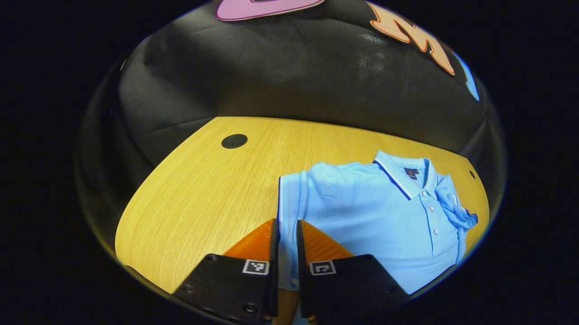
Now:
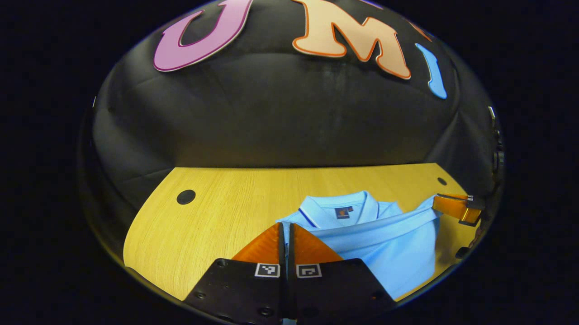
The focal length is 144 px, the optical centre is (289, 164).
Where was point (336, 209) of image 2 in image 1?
[405, 169]
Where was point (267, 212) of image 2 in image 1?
[341, 162]
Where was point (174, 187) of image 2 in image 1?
[217, 132]
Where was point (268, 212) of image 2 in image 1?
[342, 162]
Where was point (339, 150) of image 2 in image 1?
[398, 119]
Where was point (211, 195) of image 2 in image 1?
[268, 139]
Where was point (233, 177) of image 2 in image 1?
[293, 127]
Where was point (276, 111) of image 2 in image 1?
[352, 68]
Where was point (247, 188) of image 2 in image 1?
[312, 137]
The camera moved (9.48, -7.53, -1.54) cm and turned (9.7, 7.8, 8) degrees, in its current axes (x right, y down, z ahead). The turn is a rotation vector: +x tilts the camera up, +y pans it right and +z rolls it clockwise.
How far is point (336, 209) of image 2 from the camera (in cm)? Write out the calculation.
Match in image 1: (405, 169)
Lens distortion: too large to triangulate
Depth by eye: about 24.9 cm
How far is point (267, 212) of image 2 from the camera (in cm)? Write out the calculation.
Match in image 1: (341, 162)
Lens distortion: too large to triangulate
Depth by eye: about 24.9 cm
